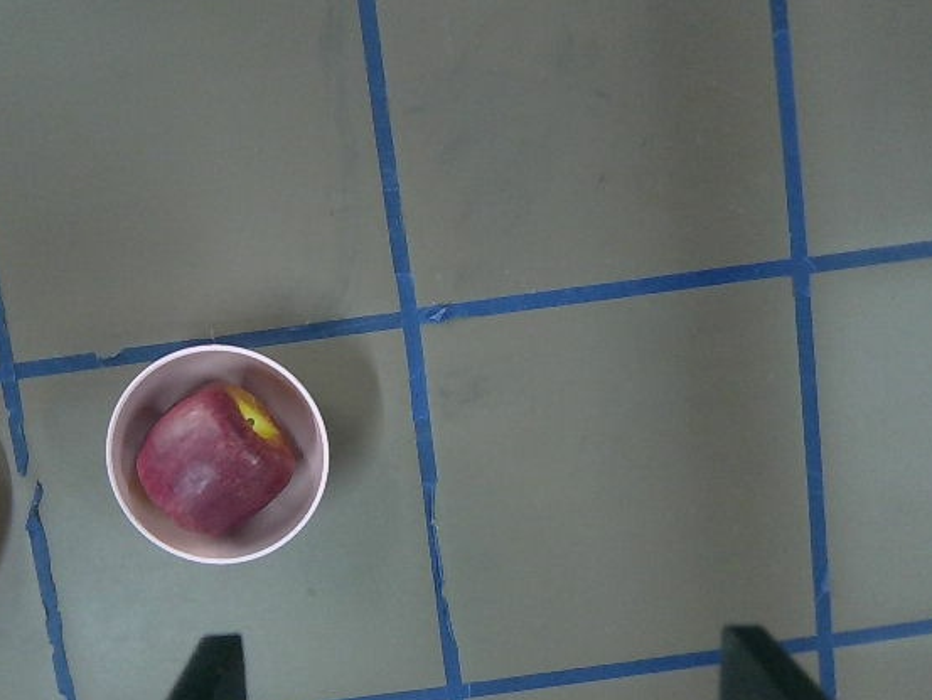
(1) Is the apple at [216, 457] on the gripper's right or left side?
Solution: Looks like left.
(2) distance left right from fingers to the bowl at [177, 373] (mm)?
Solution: Roughly 150 mm to the left for the bowl at [177, 373].
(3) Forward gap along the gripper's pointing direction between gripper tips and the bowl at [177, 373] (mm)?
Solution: It's 282 mm.
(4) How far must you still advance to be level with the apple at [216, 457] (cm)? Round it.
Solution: Close to 25 cm.
